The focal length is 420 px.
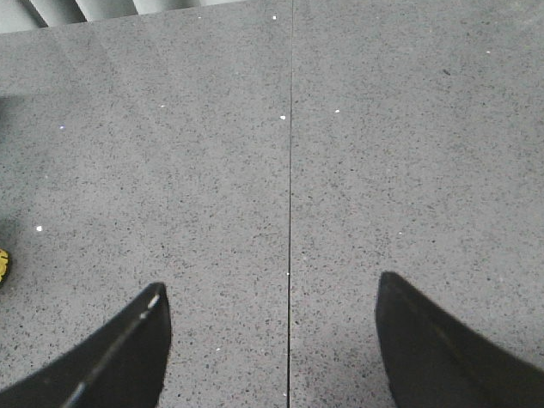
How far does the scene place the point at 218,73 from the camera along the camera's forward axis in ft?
1.712

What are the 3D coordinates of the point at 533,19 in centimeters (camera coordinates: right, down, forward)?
(29.9, -21.1, 48.4)

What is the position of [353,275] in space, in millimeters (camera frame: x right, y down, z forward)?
(67, 58, 350)

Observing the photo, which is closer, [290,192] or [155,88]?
[290,192]

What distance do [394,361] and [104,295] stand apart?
0.329m

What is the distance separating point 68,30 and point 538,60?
0.623 metres

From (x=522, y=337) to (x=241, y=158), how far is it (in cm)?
28.6

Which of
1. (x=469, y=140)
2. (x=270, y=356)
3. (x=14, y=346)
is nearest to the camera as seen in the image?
(x=270, y=356)

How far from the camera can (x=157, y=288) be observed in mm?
109

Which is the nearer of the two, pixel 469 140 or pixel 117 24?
pixel 469 140

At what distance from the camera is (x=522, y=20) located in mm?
486

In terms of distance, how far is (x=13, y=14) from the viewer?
64.0 cm

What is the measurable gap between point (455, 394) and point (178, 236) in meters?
0.348

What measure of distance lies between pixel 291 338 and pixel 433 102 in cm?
28.0

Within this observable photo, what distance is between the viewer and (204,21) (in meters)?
0.588

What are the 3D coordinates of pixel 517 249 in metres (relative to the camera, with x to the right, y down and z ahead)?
(0.195, 0.036, 0.340)

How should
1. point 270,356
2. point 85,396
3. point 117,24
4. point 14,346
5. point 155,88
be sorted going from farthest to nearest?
point 117,24
point 155,88
point 14,346
point 270,356
point 85,396

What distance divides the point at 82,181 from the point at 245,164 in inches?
7.04

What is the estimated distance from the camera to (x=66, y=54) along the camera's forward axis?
59.7 cm

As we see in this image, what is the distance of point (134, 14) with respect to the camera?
65.9cm

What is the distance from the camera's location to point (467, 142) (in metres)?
0.405

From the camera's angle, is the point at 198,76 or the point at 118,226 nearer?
the point at 118,226

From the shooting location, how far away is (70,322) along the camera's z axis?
0.368m
